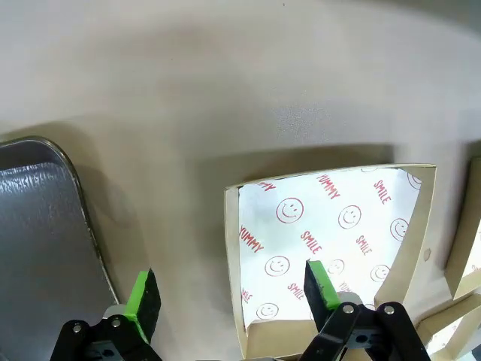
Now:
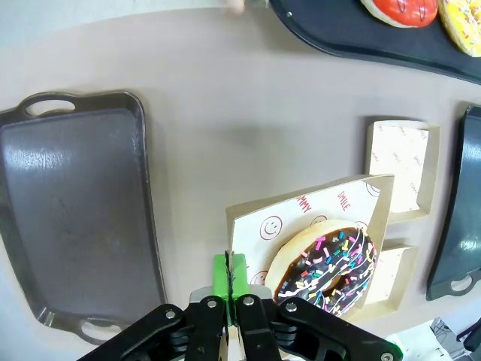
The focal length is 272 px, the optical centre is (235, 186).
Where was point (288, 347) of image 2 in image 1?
on the gripper
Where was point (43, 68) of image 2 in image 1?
out of view
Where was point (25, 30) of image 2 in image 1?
out of view
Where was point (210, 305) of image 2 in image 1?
on the gripper
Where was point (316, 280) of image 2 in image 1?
out of view
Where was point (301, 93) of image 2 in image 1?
[396, 110]
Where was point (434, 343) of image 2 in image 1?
out of view
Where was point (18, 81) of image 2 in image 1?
out of view
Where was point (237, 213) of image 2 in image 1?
moved
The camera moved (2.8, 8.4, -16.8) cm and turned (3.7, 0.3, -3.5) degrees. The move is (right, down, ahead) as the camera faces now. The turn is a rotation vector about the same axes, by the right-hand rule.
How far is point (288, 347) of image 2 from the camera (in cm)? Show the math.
In image 1: it moves with the camera, so can't triangulate
Depth ≈ 9.4 cm
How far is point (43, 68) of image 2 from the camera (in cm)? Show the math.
In image 1: out of view, so can't triangulate
Depth ≈ 28.7 cm
